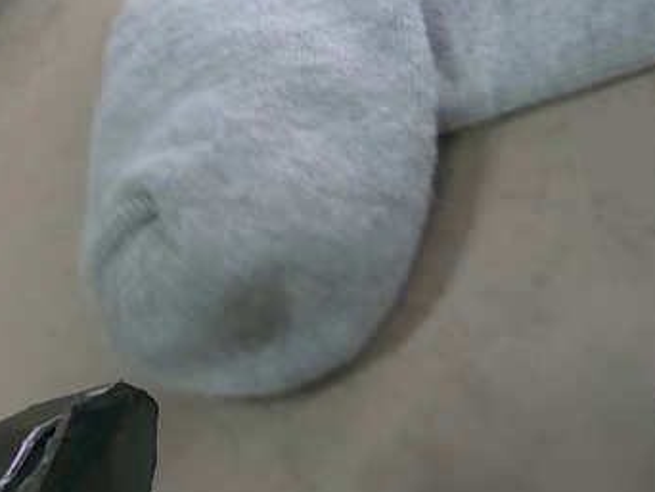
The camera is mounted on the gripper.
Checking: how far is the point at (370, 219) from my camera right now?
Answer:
It's about 13 cm away.
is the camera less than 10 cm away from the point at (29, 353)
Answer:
no
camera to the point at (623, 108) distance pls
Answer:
12 cm, roughly.
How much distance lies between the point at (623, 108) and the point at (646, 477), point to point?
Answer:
Around 6 cm, point to point.
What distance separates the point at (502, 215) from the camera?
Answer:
Estimated at 13 cm.
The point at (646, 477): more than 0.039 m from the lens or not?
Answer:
yes
